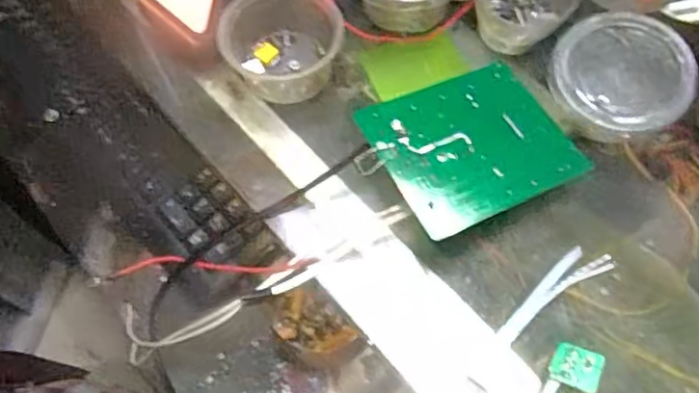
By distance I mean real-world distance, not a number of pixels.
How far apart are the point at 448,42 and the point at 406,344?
244 mm

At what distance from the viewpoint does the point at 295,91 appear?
41.5 centimetres

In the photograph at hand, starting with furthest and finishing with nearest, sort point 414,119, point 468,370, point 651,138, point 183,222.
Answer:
point 183,222
point 651,138
point 414,119
point 468,370

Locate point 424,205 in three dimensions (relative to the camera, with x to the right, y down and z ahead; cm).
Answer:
(4.2, 0.5, 34.8)

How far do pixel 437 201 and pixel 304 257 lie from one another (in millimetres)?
83

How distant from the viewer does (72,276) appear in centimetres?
117.0

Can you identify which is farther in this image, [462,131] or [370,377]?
[370,377]

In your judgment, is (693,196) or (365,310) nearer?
(365,310)

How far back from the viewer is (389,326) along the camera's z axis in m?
0.351

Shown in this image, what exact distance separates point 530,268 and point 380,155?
107mm

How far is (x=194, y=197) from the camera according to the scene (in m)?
0.506

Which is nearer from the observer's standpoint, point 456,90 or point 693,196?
point 456,90

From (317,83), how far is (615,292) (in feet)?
0.857

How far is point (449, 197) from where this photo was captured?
350mm

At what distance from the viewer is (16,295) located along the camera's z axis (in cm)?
111.7

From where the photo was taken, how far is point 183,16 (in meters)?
0.419

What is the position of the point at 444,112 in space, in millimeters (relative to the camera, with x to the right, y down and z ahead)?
(58, -51, 381)

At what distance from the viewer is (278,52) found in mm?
427

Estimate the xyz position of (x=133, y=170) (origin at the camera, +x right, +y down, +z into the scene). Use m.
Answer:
(-0.178, -0.022, 0.516)

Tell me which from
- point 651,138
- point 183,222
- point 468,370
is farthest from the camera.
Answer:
point 183,222

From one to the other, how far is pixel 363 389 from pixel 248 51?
0.825 ft

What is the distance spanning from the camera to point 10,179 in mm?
910

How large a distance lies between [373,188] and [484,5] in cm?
14.6
